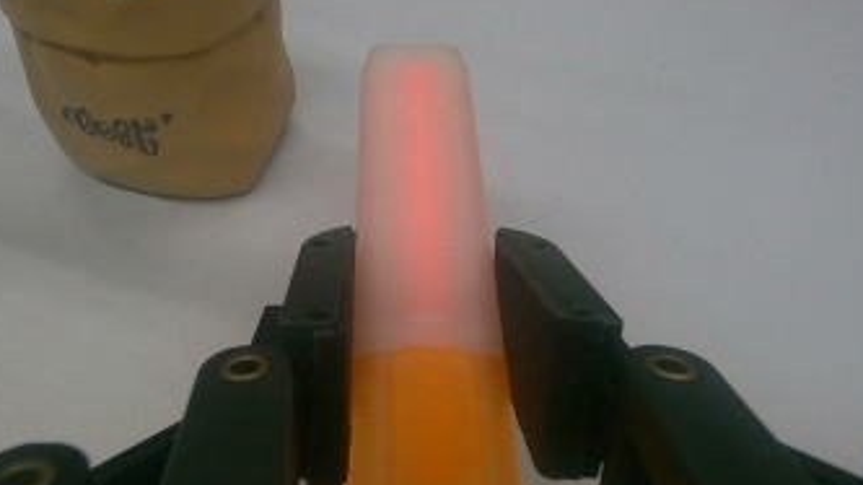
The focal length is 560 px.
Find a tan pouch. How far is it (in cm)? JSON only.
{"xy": [156, 63], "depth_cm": 15.0}
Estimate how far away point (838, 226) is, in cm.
19.0
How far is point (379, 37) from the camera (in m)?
0.257
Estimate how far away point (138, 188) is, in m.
0.191
